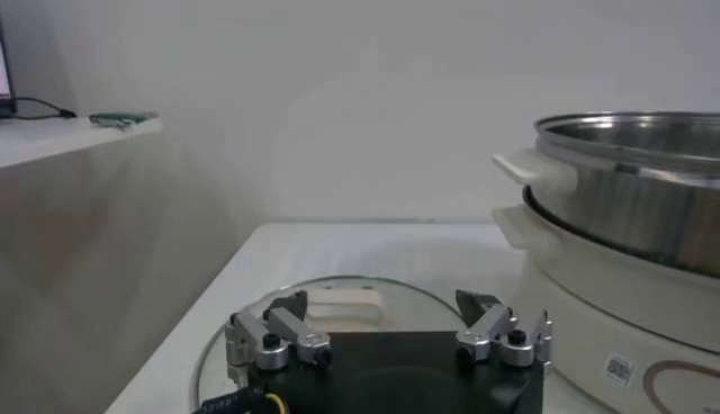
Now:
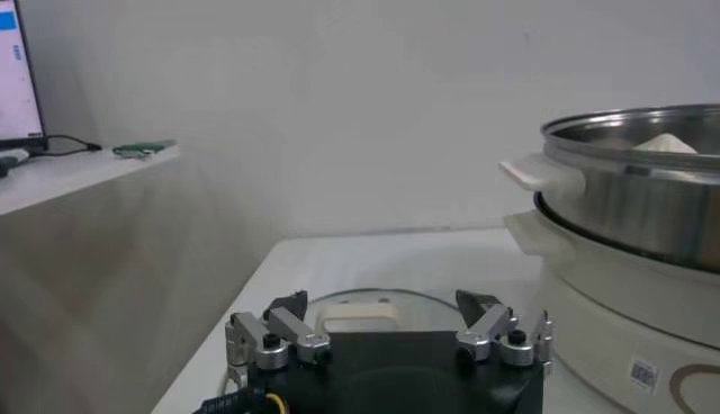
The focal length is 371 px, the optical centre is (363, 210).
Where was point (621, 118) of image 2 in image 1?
[612, 120]
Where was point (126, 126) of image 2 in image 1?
[105, 95]
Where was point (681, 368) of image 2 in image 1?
[655, 363]
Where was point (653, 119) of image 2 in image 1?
[641, 124]
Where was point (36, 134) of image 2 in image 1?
[3, 95]
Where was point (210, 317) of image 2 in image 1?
[183, 300]
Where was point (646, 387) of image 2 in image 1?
[621, 381]
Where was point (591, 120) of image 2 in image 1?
[582, 121]
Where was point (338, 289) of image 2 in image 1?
[319, 275]
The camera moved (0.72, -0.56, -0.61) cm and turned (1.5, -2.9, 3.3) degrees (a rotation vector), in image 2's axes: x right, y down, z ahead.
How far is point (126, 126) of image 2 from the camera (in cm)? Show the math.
Same point in image 1: (105, 95)
Lens distortion: small
Corrected for the turn = (105, 95) rotated by (-1.5, 2.9, -3.3) degrees = (128, 123)
Parallax in y = 123 - 126 = -3 px, too small to triangulate
Depth ≈ 69.8 cm
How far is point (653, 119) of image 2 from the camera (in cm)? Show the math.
Same point in image 1: (641, 124)
Lens distortion: small
Corrected for the turn = (641, 124) rotated by (-1.5, 2.9, -3.3) degrees = (664, 114)
Parallax in x = 664 - 653 = 11 px
Pixels from centre = 664 - 363 = 301 px
Depth = (focal length × move right - pixels from centre × move ahead) / parallax = (371 × 0.72 - 301 × (-0.61)) / 11 = (267.12 - (-183.61)) / 11 = 450.73 / 11 = 41.0 cm
